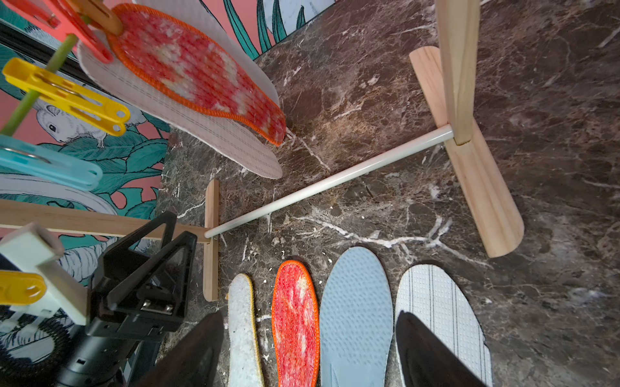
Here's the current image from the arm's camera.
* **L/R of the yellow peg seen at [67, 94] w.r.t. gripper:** left
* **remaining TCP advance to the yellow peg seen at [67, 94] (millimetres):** 86
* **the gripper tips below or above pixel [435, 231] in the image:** below
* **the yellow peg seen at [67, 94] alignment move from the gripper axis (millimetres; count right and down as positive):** (-152, -82)
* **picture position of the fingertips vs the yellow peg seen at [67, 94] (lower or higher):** lower
